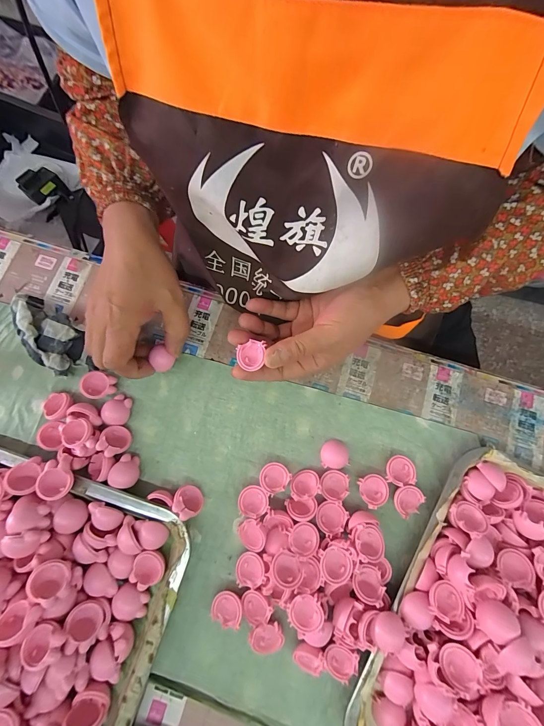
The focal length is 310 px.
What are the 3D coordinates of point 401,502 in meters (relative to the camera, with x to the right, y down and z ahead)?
(0.130, 0.140, 0.310)

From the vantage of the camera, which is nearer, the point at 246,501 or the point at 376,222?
the point at 376,222

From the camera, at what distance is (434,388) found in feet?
1.14

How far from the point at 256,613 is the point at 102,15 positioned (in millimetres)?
455

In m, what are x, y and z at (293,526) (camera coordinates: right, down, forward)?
(0.021, 0.155, 0.294)

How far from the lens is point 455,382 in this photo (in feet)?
1.15

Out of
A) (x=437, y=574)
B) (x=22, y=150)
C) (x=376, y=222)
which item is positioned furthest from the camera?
(x=22, y=150)

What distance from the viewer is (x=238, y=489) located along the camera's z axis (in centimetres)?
31.9

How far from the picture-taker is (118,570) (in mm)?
284

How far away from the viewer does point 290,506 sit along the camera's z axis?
30.5 cm

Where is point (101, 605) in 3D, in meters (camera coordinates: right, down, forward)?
(-0.152, 0.216, 0.275)

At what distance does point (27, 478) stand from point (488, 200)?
1.405 ft

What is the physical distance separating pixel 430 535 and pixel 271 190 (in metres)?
0.34

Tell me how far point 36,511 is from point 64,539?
1.42 inches

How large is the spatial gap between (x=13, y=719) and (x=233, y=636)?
173 mm

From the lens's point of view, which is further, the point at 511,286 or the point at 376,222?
the point at 511,286

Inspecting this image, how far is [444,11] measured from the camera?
14.5 cm

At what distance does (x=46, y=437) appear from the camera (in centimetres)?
31.4

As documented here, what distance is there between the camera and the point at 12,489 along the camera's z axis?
275 mm

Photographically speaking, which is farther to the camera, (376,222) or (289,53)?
(376,222)

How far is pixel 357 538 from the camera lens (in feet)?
0.94

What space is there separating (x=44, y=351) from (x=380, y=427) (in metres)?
0.36

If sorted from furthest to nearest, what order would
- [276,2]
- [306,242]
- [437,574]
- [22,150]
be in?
[22,150] > [437,574] > [306,242] > [276,2]
